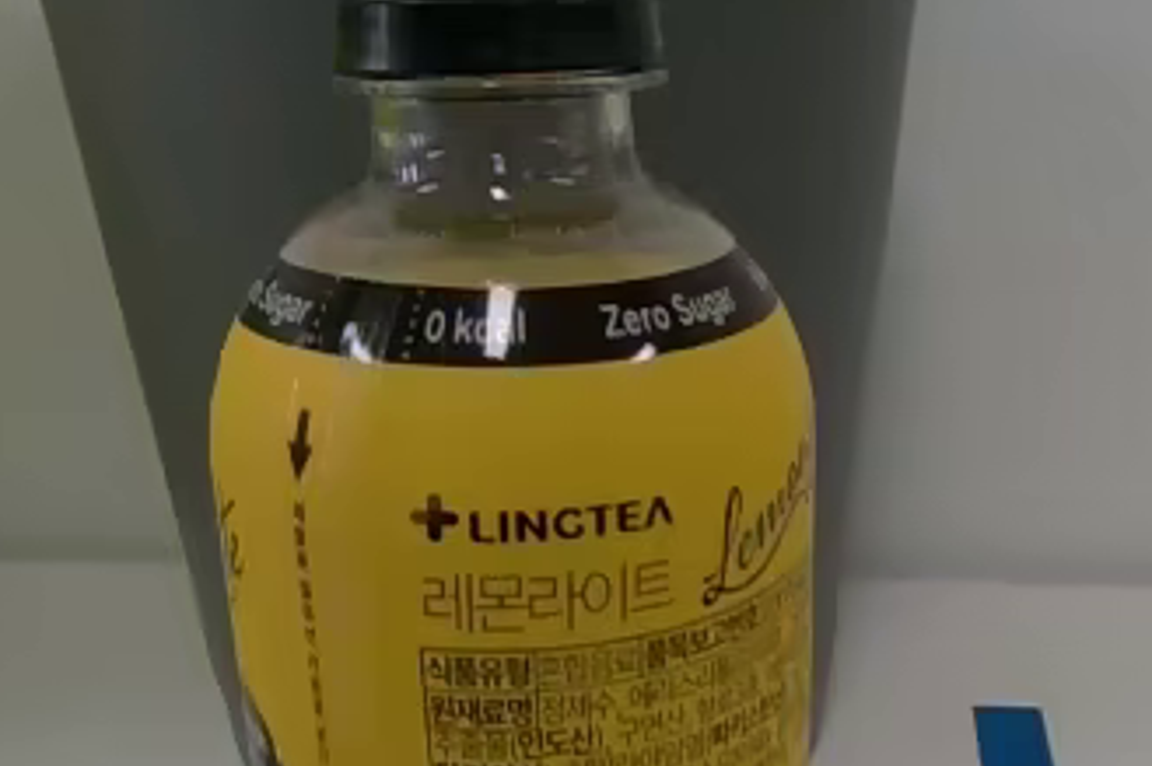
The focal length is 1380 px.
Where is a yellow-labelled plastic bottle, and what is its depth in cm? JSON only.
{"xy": [516, 505], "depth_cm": 11.8}
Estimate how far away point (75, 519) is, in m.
0.482
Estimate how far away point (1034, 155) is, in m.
0.410
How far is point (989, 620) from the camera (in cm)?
43.3
